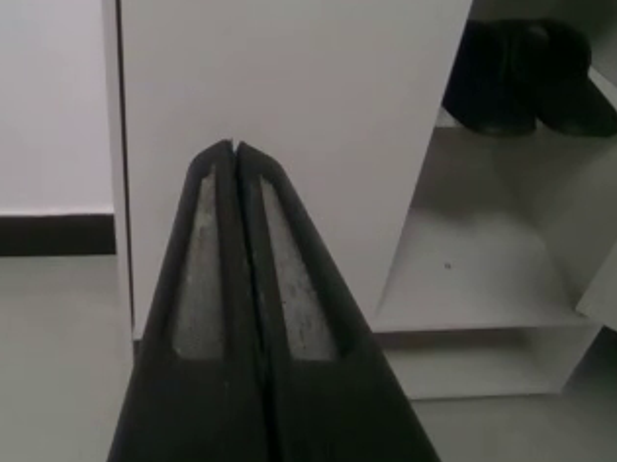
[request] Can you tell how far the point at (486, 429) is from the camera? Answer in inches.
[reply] 31 in
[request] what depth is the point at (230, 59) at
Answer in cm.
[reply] 43 cm
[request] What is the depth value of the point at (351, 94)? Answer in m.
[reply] 0.47 m
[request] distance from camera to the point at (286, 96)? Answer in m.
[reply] 0.46 m
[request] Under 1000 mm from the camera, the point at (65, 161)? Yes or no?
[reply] yes
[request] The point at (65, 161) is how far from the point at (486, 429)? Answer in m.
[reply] 0.59 m
